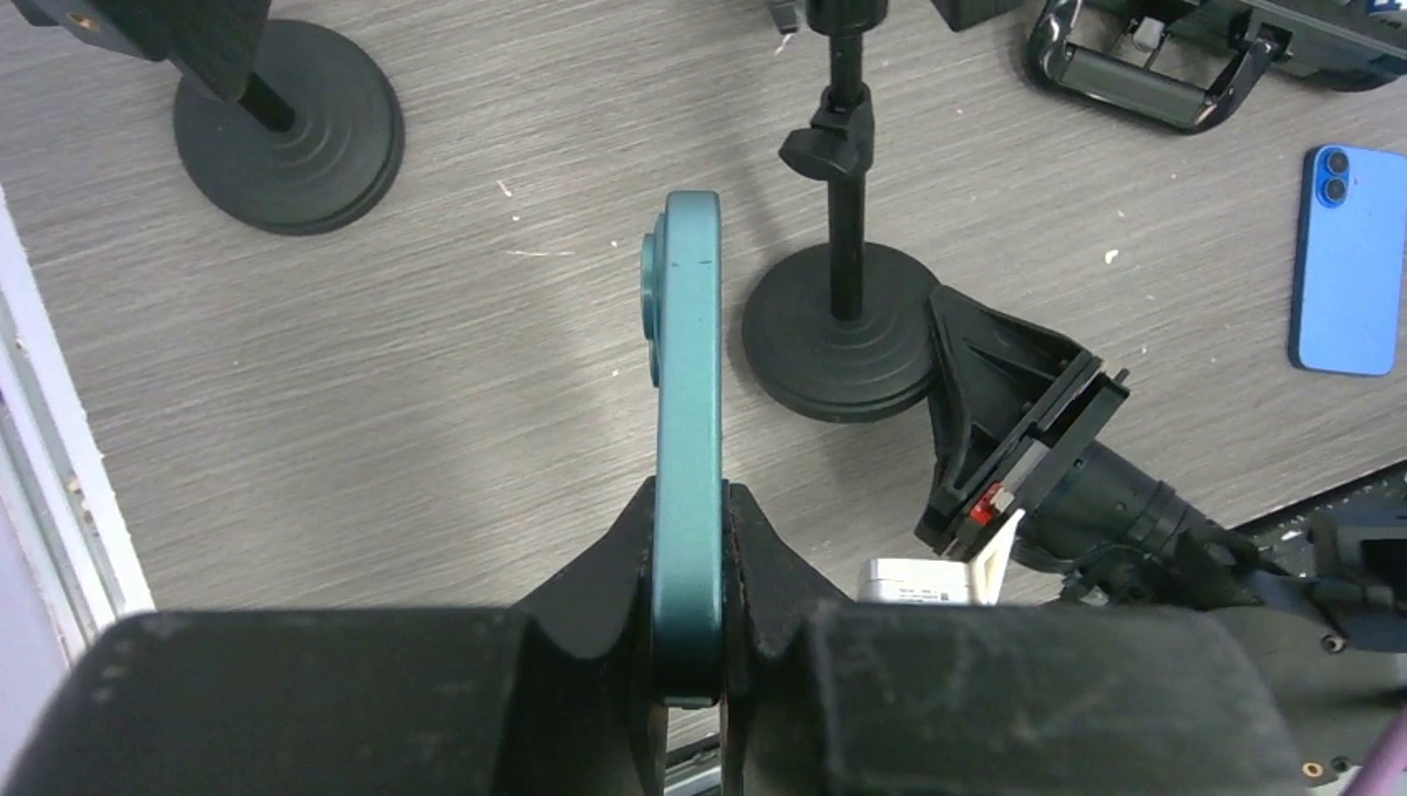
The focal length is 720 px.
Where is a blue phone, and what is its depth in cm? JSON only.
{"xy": [1348, 256], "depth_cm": 46.2}
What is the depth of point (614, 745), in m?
0.060
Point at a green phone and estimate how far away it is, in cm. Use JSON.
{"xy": [689, 365], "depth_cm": 8.9}
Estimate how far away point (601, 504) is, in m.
0.408
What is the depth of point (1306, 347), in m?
0.458
